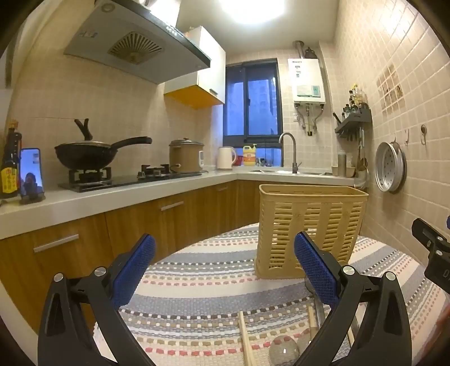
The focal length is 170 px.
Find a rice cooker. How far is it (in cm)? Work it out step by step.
Location: (186, 155)
Opposite edges: (169, 156), (203, 155)
Size in the image = √((203 - 169)² + (156 - 155)²) = 34 px
Real size ≈ 25.3 cm
Distance = focal length × real size / size in the image = 170 × 25.3 / 34 = 126.5 cm
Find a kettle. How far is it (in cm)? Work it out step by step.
Location: (225, 158)
Opposite edges: (217, 157), (235, 158)
Size in the image = √((235 - 217)² + (158 - 157)²) = 18 px
Real size ≈ 18.6 cm
Distance = focal length × real size / size in the image = 170 × 18.6 / 18 = 175.7 cm
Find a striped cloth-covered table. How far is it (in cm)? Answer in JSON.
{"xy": [197, 281], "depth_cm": 25.2}
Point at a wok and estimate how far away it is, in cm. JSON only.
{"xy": [84, 153], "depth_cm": 47.2}
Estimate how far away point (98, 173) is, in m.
0.589
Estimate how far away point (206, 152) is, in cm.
178.7
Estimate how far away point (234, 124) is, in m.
1.982
